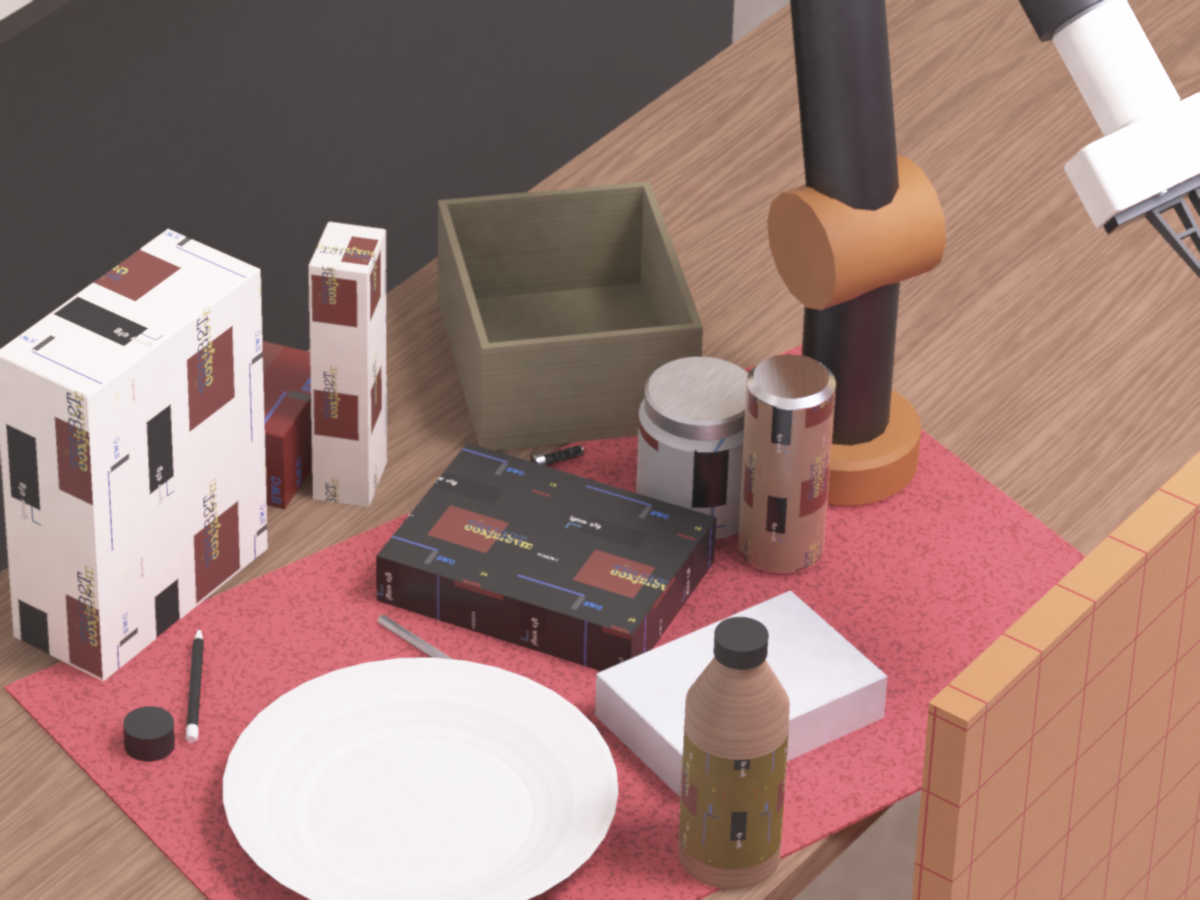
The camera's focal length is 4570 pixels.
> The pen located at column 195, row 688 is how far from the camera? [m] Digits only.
2.68
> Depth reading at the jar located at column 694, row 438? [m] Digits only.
2.76
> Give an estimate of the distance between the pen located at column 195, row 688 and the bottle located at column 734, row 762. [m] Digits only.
0.36
